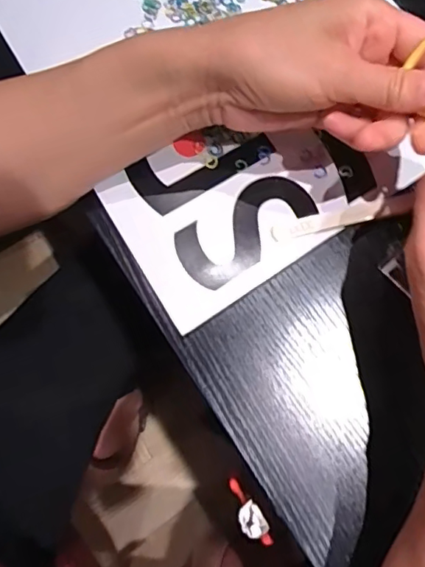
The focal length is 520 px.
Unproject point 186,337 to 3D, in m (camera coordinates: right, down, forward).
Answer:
(-0.012, 0.025, 0.297)

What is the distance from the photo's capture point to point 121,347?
22.01 inches

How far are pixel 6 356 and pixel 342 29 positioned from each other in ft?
1.51

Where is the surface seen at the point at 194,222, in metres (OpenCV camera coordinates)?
(-0.010, -0.038, 0.308)

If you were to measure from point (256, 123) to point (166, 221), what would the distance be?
8.1 centimetres

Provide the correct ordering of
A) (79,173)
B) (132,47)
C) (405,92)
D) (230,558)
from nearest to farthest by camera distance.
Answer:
(405,92), (132,47), (79,173), (230,558)

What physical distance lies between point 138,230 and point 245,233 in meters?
0.06

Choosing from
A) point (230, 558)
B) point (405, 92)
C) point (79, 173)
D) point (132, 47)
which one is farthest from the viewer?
point (230, 558)

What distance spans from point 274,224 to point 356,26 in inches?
4.77

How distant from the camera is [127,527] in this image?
3.314 ft

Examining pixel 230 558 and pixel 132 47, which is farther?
pixel 230 558

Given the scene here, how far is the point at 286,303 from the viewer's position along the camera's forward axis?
0.30m

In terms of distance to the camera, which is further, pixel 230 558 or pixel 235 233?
pixel 230 558

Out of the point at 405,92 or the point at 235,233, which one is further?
the point at 235,233

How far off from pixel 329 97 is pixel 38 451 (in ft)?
1.44

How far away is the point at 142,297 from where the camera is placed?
0.30 m

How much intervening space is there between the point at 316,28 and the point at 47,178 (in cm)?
16.1

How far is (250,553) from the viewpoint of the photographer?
0.81 metres

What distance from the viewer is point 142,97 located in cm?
25.2

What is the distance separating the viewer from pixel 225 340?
296 mm

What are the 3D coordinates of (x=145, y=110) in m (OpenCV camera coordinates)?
(-0.033, -0.088, 0.257)

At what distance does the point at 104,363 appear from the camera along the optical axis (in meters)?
0.56

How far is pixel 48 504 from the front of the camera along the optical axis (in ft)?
1.84
